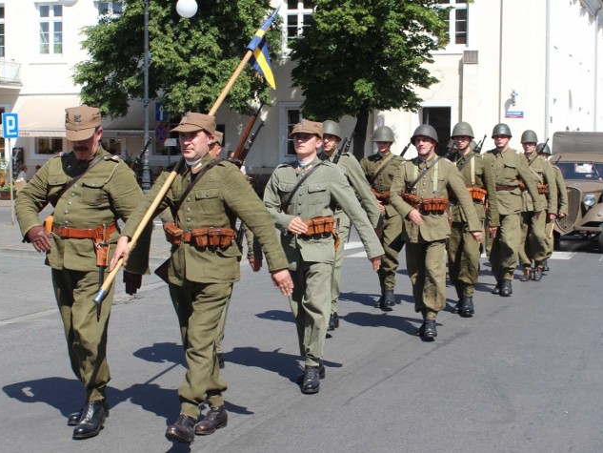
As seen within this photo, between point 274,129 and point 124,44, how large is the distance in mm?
6892

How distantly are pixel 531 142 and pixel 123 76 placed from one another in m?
20.7

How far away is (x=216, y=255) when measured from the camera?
17.4 ft

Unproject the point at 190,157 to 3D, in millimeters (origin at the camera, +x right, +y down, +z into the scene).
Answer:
(-648, -402, 5269)

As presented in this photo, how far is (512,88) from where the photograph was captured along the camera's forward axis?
31.7 metres

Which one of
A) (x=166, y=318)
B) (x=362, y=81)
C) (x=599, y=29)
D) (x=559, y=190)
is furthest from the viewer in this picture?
(x=599, y=29)

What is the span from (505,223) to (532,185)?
0.65 meters

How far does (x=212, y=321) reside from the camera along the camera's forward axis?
5222mm

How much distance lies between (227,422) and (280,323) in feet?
12.2

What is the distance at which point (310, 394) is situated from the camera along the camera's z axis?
6.46 m

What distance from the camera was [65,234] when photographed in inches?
217

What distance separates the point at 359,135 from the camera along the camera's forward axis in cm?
2997

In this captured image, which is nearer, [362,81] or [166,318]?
[166,318]

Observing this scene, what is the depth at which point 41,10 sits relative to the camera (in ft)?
120

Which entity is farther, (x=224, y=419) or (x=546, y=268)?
(x=546, y=268)

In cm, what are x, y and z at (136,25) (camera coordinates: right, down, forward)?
(-543, -662, 2962)

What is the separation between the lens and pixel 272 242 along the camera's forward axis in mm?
5312

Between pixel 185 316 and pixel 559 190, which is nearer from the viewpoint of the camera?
pixel 185 316

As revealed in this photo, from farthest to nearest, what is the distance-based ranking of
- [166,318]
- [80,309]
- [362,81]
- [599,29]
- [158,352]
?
[599,29]
[362,81]
[166,318]
[158,352]
[80,309]

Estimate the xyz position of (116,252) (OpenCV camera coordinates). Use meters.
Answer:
(-1.04, 0.15, 5.08)

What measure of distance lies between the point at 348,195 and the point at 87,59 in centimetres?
3009

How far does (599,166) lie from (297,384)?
544 inches

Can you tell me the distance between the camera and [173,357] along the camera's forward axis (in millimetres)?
7761
